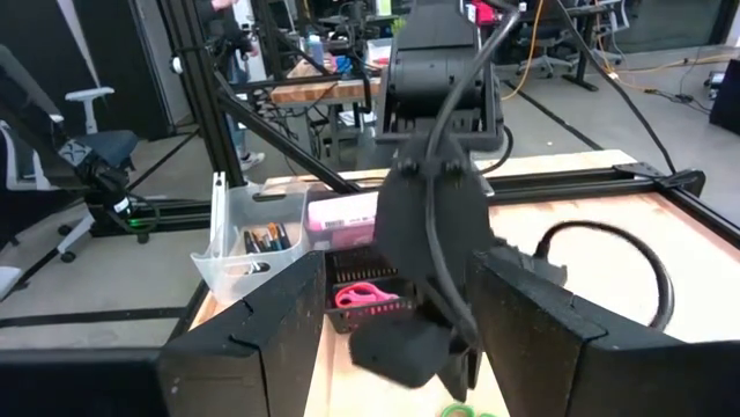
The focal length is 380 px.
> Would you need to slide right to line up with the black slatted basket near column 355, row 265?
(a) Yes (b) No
b
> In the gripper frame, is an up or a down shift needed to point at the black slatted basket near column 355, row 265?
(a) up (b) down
b
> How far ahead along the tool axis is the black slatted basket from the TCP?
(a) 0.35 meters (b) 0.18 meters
a
